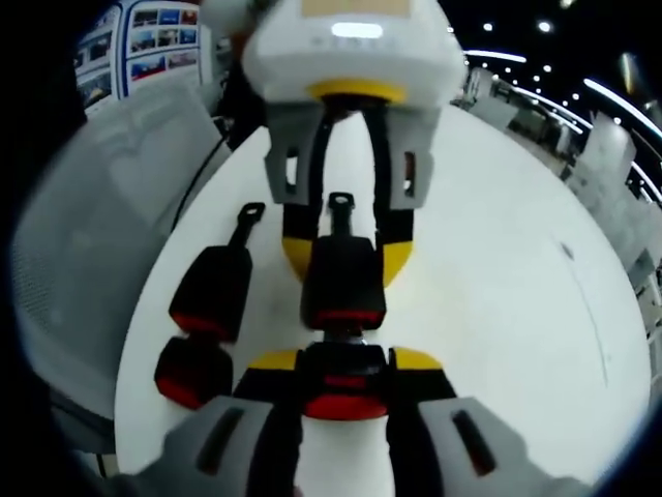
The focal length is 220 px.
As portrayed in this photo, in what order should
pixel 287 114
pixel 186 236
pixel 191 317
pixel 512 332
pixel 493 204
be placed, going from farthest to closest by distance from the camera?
pixel 493 204
pixel 186 236
pixel 512 332
pixel 191 317
pixel 287 114

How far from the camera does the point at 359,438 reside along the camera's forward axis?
100 millimetres

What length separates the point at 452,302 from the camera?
169 millimetres

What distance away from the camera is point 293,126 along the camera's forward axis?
94 mm

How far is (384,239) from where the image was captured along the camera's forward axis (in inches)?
5.36

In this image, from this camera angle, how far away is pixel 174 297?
0.12 meters

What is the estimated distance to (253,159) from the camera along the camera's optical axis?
0.32 m

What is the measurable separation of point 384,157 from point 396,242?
0.179ft

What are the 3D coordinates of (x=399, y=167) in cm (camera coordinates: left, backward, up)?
(-3.3, -10.9, 4.7)

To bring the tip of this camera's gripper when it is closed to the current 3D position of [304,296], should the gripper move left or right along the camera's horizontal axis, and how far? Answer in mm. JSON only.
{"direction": "left", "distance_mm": 26}

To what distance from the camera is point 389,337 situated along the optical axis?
149 mm

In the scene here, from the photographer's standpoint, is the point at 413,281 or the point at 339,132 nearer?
the point at 413,281

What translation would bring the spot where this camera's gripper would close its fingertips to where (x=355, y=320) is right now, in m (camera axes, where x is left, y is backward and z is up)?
(-0.007, -0.006, 0.020)

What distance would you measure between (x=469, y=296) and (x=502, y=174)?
42.0 centimetres

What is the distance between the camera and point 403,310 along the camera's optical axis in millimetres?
164

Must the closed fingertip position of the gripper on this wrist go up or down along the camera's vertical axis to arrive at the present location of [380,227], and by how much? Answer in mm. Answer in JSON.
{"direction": "up", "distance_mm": 78}

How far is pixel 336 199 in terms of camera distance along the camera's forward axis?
24.2 centimetres

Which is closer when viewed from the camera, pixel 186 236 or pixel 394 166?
pixel 394 166

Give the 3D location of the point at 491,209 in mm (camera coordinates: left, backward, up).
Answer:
(-240, -276, 69)

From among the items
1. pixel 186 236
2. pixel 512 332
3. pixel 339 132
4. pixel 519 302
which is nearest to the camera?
pixel 512 332

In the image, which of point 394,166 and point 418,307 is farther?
point 418,307

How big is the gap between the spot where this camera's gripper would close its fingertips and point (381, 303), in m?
0.04

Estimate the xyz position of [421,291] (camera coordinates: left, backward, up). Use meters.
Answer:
(-0.071, -0.176, -0.032)

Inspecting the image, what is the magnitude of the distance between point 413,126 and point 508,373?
0.20 m

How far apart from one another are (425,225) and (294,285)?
0.520 feet

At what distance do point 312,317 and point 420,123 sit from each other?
0.411 feet

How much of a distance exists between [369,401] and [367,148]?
0.39 metres
